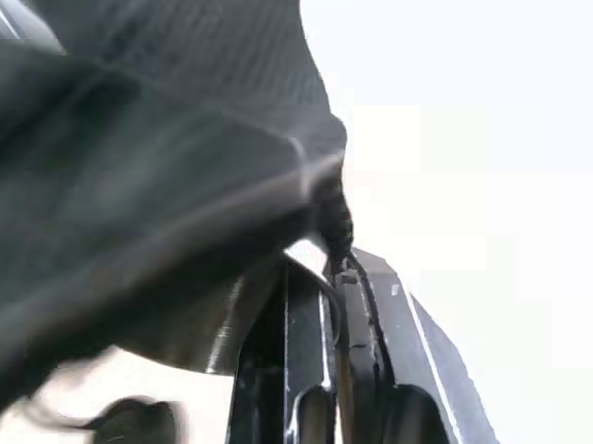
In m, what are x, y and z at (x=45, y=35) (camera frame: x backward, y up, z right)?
(-0.084, 0.040, -0.054)

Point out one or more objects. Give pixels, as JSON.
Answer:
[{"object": "cup", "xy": [196, 333]}]

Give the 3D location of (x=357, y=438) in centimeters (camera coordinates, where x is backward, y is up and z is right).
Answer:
(-6.5, -3.5, 1.0)

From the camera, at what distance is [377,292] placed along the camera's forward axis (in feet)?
0.221

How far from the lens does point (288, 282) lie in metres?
0.067

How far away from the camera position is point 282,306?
6.3 centimetres

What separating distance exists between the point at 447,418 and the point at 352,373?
1.7cm

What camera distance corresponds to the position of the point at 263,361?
0.196 ft

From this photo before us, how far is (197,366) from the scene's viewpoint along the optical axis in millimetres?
88

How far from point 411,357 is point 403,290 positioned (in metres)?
0.014

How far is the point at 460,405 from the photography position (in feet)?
0.188

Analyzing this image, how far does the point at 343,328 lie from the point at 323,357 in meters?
0.013

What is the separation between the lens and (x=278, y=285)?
0.220 feet

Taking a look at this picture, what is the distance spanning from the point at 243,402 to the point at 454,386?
30 mm

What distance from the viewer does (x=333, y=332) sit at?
7.3cm
